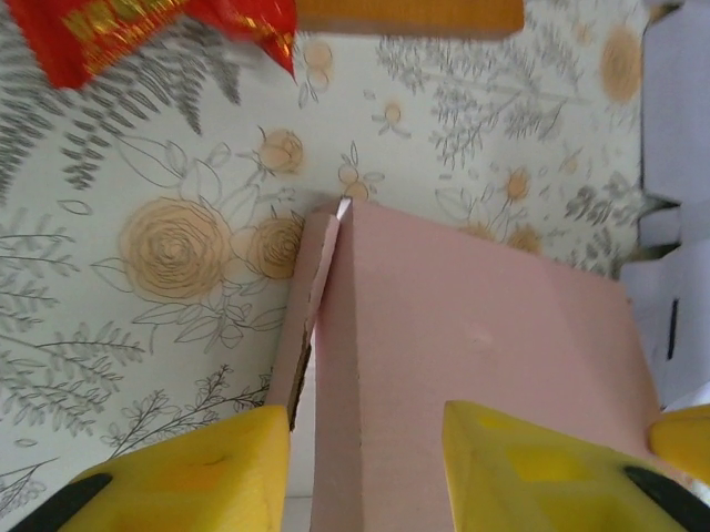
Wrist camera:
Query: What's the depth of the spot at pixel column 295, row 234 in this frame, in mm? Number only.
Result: 188
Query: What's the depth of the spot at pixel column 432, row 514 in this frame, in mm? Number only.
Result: 124
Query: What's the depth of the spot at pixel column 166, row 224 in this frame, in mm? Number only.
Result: 163
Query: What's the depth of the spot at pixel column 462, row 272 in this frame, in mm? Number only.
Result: 178
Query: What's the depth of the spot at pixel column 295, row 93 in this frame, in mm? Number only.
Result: 179
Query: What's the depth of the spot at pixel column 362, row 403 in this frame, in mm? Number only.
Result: 126
